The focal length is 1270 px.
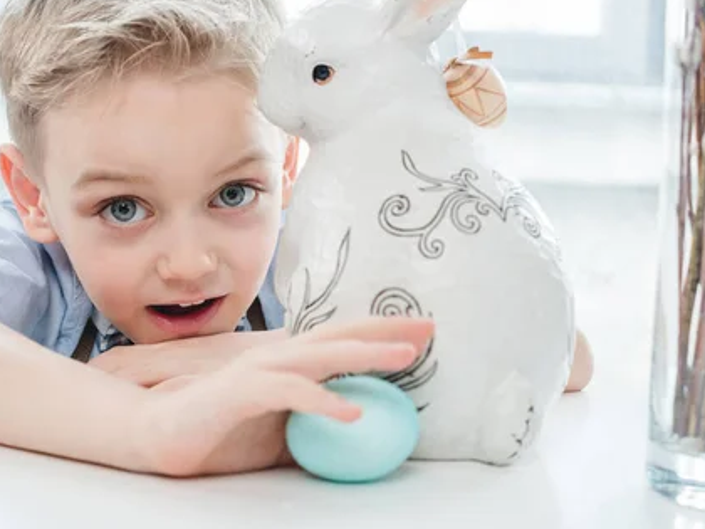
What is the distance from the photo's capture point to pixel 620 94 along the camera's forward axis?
6.66ft

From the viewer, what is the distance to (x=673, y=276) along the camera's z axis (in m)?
0.60

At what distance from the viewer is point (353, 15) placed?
0.72 metres

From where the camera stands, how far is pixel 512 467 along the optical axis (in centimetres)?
70

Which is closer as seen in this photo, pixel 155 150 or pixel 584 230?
pixel 155 150

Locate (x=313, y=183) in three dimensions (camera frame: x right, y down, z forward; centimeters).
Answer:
(-2, -4, 71)

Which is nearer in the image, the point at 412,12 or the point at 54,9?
the point at 412,12

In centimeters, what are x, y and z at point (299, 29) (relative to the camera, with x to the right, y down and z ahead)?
(-3, -13, 72)

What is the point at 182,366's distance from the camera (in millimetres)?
804

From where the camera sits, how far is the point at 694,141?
590 mm

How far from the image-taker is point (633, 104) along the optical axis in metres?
2.03

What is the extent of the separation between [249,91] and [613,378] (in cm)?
128

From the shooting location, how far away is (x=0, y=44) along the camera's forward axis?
1.01 metres

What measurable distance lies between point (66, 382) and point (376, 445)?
0.20 metres

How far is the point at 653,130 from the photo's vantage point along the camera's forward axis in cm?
204

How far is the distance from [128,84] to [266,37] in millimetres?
126

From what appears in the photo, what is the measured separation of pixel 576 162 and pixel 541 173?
6 cm

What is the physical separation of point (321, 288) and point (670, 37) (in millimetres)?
219

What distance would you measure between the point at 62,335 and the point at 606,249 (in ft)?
3.84

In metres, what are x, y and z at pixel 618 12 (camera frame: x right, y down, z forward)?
(0.42, -0.40, 2.03)

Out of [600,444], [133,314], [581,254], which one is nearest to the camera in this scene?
[600,444]

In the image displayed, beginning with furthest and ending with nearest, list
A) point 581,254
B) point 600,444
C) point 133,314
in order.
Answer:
point 581,254 > point 133,314 > point 600,444

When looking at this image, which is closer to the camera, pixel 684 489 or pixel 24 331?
pixel 684 489
